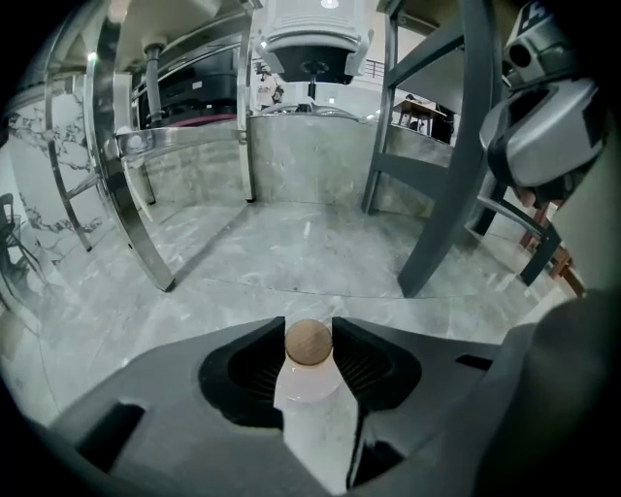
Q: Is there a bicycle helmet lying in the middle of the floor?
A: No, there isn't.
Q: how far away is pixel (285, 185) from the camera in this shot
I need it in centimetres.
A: 54.1 cm
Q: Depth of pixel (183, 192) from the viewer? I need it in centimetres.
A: 57.9 cm
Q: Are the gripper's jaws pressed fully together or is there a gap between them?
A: There is a gap between the jaws, with an object in it.
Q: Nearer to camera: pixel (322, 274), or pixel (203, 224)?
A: Pixel (322, 274)
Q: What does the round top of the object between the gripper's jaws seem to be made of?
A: Wood
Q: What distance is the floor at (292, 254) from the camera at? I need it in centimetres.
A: 32.1 cm
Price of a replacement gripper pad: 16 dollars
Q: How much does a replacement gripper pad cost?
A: 16 dollars
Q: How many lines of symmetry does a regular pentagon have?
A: A regular pentagon has five lines of symmetry.
